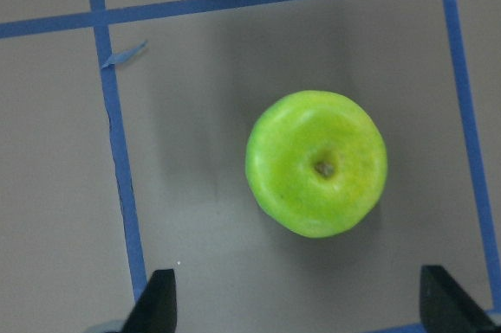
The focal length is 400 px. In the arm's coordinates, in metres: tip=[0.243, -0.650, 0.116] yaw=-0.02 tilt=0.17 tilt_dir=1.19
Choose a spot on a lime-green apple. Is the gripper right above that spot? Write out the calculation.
Lime-green apple: at (316, 153)
Going straight down, the gripper lands at: (274, 225)
Gap right in the image ~ 0.019 m
Gap up in the image ~ 0.048 m
Image right, in the arm's axes = (cos(yaw), sin(yaw)) = (cos(-0.02), sin(-0.02)) = (1.000, -0.020)
Image up, in the arm's axes = (-sin(yaw), cos(yaw)) = (0.020, 1.000)
Move = gap right * image right + gap up * image up = 0.019 * (1.000, -0.020) + 0.048 * (0.020, 1.000) = (0.020, 0.048) m
New position = tip + move = (0.243, -0.650) + (0.020, 0.048) = (0.263, -0.602) m
Length of the move = sqrt(0.020**2 + 0.048**2) = 0.052 m
Lined up (within 0.02 m)? 0.052 >= 0.02, so no
